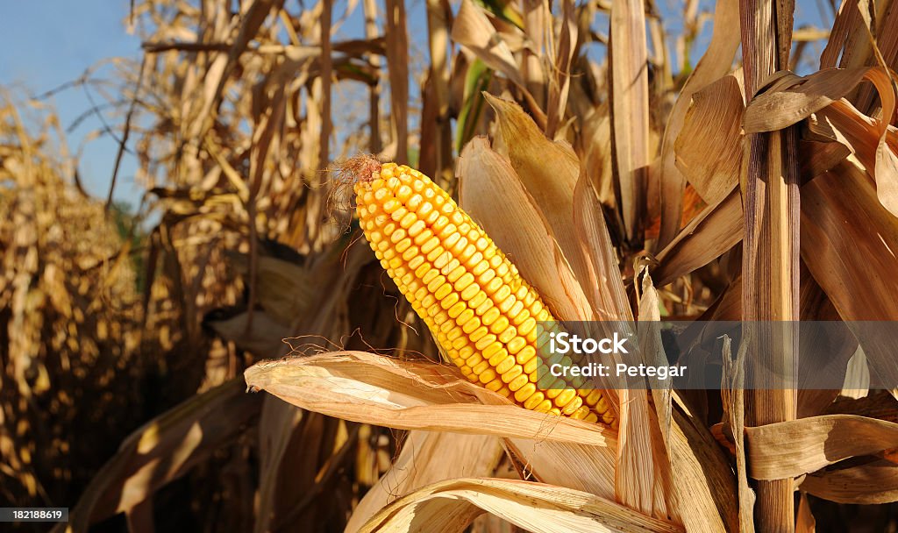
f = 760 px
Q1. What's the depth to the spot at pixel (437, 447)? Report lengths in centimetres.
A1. 42.0 centimetres

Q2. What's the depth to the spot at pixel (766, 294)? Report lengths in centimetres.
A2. 32.4 centimetres

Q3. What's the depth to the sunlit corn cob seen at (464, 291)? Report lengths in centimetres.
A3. 34.6 centimetres

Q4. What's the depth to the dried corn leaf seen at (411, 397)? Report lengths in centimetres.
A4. 36.5 centimetres

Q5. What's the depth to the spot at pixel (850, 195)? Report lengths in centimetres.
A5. 34.8 centimetres

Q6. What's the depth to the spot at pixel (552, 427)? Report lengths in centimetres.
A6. 33.5 centimetres

